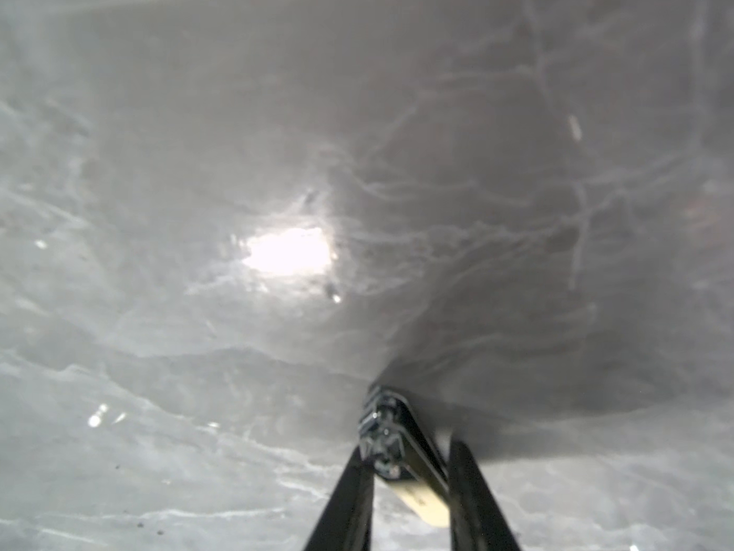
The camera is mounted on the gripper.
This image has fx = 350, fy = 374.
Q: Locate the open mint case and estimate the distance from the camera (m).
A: I don't see the open mint case anywhere in the frame.
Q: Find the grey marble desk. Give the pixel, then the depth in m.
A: [154, 174], 0.069 m
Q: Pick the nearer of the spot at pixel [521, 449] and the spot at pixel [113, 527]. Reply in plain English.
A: Of the spot at pixel [521, 449] and the spot at pixel [113, 527], nearest the camera position is the spot at pixel [521, 449].
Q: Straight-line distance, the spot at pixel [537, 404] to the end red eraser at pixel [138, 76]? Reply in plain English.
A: This image doesn't seem to have an end red eraser in it.
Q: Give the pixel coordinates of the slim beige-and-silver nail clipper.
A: [421, 493]
